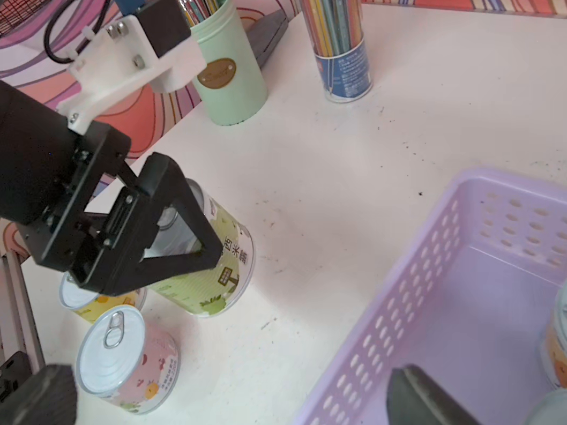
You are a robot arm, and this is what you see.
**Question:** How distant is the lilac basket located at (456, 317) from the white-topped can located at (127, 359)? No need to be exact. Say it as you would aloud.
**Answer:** twenty-eight centimetres

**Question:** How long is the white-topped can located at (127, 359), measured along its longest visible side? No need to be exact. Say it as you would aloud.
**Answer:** nine centimetres

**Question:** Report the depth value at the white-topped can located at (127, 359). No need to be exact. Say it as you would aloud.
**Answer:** thirty-one centimetres

